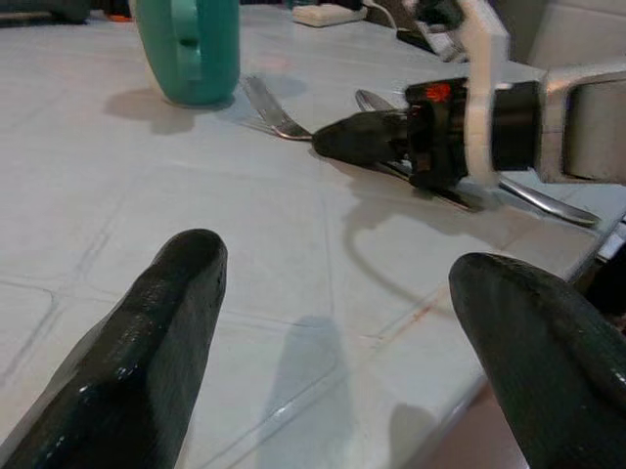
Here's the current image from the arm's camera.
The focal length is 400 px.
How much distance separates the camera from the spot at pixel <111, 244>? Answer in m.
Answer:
0.183
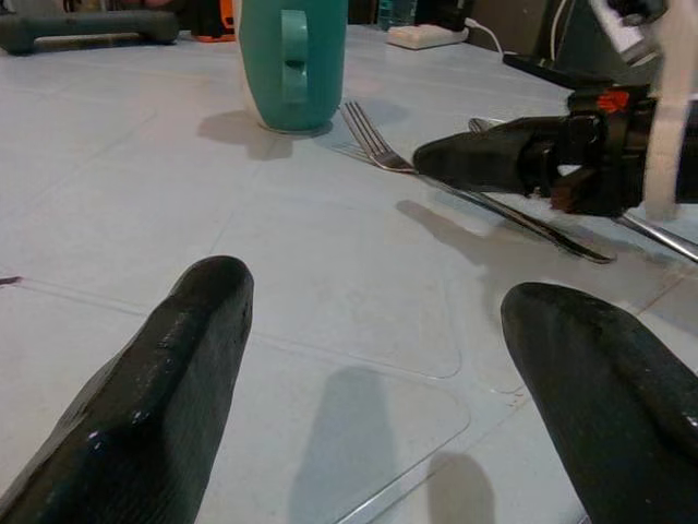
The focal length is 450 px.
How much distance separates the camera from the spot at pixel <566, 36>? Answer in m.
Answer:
0.724
